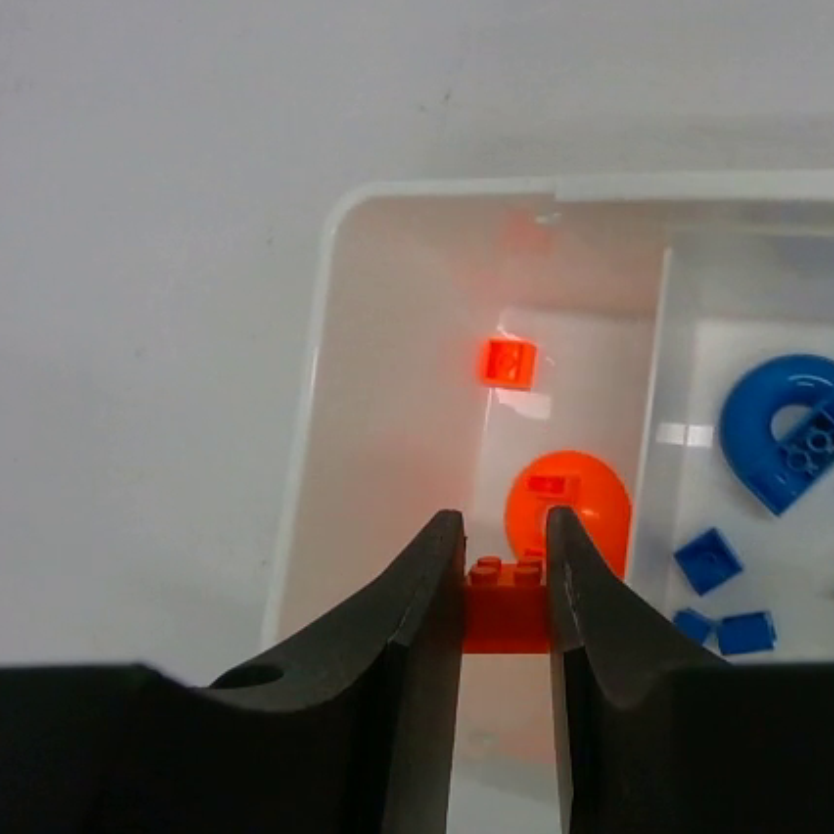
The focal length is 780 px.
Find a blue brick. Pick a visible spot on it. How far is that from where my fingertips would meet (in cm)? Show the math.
Where the fingertips would meet: pixel (507, 524), depth ~ 14.9 cm
Blue brick: pixel (707, 560), depth ~ 24.2 cm
Ahead = object depth - fingertip depth = 24.2 - 14.9 = 9.3 cm
Right of the fingertips ~ 5.9 cm
Down from the fingertips ~ 2.3 cm
Total distance = sqrt(ahead**2 + right**2 + down**2) = sqrt(9.3**2 + 5.9**2 + 2.3**2) = 11.3 cm
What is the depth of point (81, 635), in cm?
34.1
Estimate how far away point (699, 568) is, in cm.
24.3
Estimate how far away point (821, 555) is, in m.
0.24
